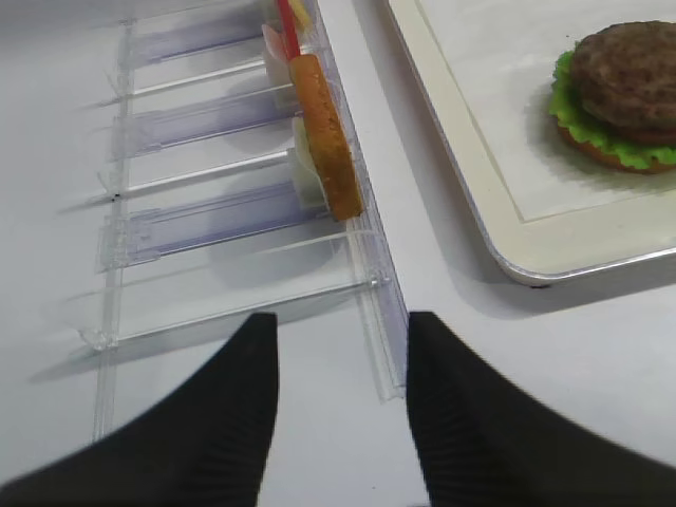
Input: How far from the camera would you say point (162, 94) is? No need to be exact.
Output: 44 centimetres
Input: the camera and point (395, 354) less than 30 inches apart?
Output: yep
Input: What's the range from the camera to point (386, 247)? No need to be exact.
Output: 33 centimetres
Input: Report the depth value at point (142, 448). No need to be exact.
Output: 6 centimetres
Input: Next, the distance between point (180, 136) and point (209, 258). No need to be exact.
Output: 12 centimetres
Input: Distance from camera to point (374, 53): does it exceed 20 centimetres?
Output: yep
